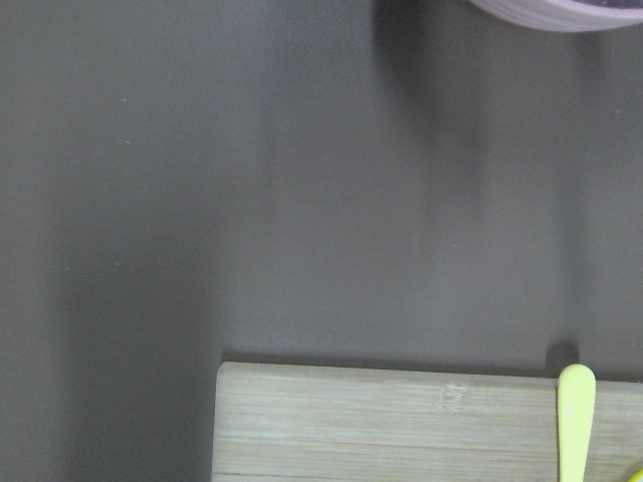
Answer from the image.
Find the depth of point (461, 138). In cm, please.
Point (461, 138) sits about 29.0cm away.

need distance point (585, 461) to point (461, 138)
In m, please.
That's roughly 0.214m.

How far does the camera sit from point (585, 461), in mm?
285mm.

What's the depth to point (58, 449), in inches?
11.6in or so.

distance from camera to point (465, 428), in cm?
The depth is 28.6cm.

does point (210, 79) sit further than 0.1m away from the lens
Yes.

